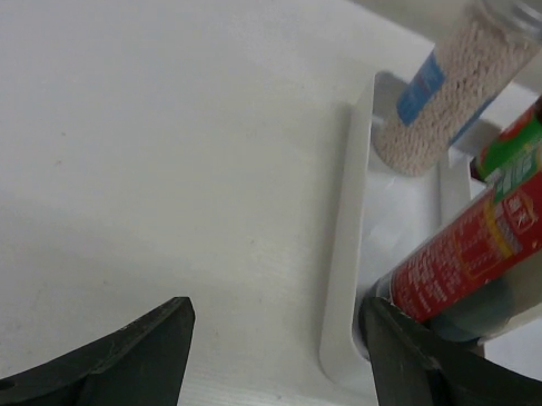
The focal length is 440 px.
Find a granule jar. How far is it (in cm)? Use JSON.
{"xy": [503, 27], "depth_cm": 26.6}
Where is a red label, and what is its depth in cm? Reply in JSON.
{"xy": [515, 218], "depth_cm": 17.1}
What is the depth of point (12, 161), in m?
0.26
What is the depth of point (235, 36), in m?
0.39
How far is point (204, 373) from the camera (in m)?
0.24
